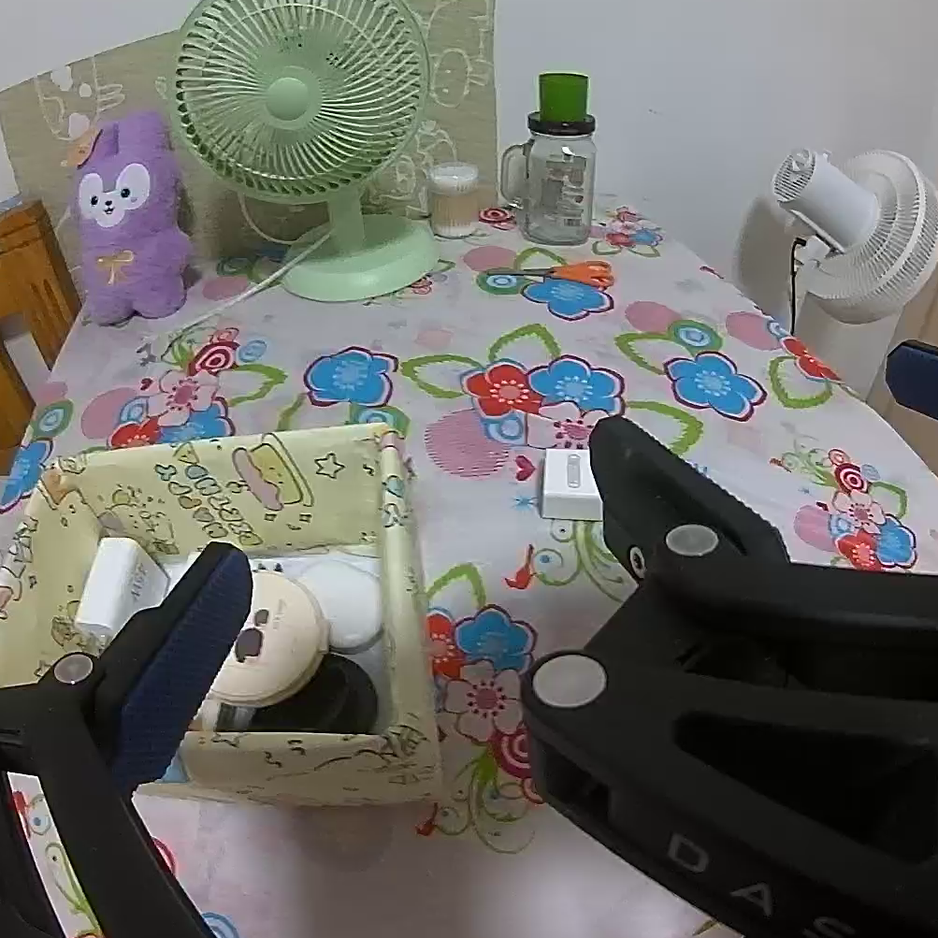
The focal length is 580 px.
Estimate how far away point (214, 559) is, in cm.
10.1
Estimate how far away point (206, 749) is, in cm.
14.4
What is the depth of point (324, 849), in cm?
18.9
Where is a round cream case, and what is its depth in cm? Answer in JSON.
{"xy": [269, 635], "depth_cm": 23.7}
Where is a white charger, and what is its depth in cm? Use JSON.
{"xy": [121, 588], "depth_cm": 24.3}
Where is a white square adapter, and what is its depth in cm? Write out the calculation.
Location: (568, 483)
Opposite edges: (570, 449), (570, 521)
Apparent size = 521 - 449 = 72 px
Real size: about 4.4 cm
Distance from the camera = focal length * real size / apparent size = 580 * 4.4 / 72 = 35.4 cm
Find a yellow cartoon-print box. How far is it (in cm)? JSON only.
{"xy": [303, 757], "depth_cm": 14.7}
